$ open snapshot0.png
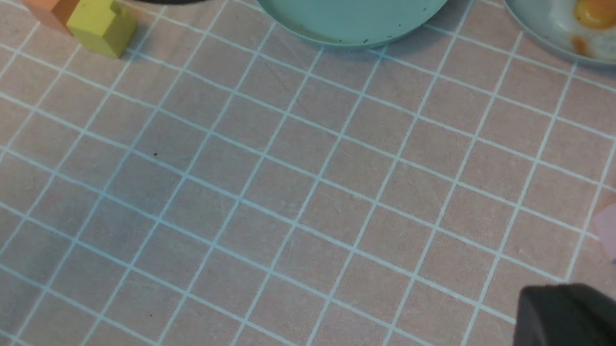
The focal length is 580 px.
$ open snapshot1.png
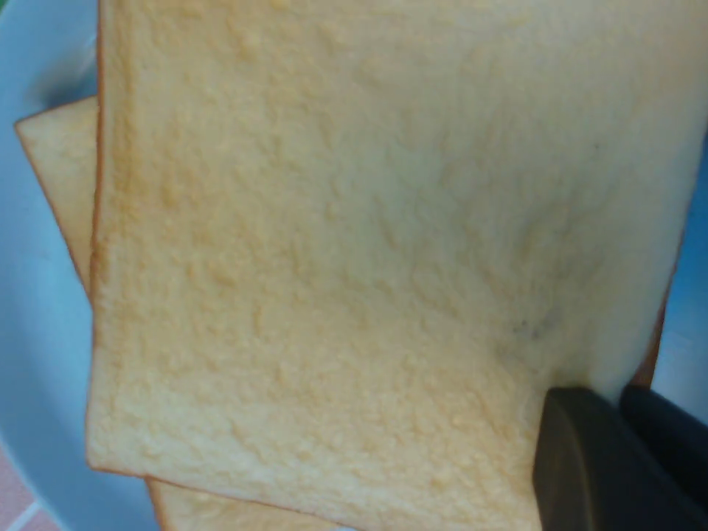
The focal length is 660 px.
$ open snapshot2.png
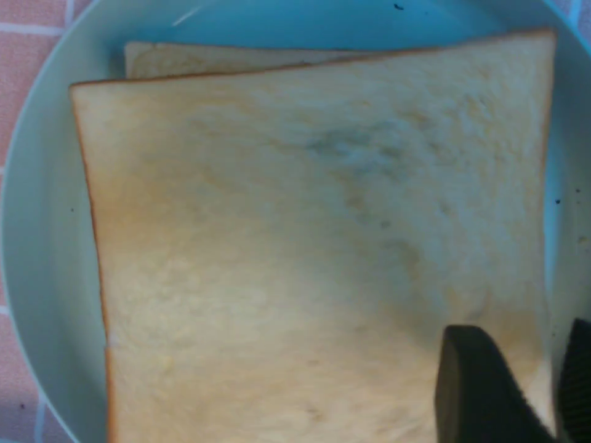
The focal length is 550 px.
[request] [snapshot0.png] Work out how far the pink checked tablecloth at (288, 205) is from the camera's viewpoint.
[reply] ~437 millimeters
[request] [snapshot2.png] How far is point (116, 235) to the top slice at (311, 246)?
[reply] ~55 millimeters
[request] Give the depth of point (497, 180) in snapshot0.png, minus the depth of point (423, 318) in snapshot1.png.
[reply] 311 millimeters
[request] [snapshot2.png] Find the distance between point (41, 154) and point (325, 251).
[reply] ~115 millimeters
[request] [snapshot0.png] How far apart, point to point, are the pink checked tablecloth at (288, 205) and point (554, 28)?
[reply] ~258 millimeters
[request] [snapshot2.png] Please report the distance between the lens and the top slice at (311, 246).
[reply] ~149 millimeters
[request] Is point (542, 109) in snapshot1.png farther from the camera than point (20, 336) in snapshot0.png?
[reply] No
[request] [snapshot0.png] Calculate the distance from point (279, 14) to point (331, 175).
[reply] ~152 millimeters
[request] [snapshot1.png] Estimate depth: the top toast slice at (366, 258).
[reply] ~118 millimeters
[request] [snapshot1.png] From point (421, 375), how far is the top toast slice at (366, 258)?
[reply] ~23 millimeters
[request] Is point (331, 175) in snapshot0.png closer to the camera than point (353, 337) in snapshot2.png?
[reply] No
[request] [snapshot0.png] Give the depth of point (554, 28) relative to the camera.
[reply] ~467 millimeters
